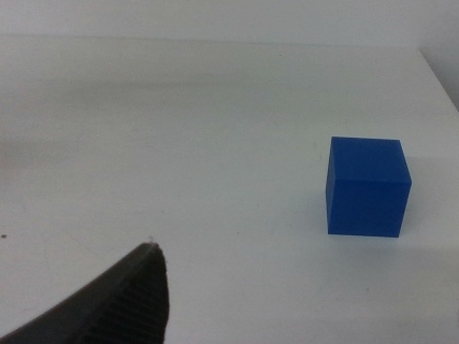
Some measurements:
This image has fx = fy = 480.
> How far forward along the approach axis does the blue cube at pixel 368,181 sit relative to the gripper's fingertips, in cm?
18.0 cm
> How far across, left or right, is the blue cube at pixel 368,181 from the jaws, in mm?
43 mm to the right
